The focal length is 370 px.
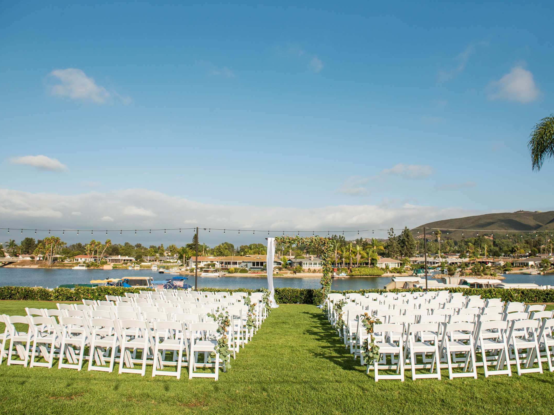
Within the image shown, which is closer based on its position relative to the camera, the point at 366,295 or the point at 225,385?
the point at 225,385

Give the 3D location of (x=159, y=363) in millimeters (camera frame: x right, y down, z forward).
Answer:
(-1844, 2450, 5882)

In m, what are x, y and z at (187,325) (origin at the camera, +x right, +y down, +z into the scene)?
(-1.53, 2.04, 6.44)

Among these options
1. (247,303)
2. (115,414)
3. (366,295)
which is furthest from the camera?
(366,295)

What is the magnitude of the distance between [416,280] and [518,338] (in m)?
34.2

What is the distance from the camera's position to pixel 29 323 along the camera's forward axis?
5.98 meters

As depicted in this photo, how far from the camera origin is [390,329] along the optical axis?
5406 millimetres

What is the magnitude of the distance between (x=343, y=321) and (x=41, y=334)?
590 cm

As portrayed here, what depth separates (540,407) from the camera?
409 centimetres

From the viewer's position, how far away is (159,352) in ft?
20.1

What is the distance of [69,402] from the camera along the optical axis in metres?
4.34

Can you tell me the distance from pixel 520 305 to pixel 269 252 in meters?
9.59

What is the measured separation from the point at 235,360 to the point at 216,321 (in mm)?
781

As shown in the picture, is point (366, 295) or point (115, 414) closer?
point (115, 414)

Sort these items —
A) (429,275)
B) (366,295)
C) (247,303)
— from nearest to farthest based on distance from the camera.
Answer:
(247,303), (366,295), (429,275)

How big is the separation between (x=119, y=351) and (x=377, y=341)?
487cm

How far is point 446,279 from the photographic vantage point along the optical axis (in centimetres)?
4819

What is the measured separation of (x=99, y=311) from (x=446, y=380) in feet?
19.2

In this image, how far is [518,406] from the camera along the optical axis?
414 centimetres

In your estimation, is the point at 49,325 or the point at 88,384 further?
the point at 49,325

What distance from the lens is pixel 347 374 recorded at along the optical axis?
217 inches

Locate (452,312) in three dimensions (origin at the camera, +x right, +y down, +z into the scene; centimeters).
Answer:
(372, 224, 775)

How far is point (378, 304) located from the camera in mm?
8964
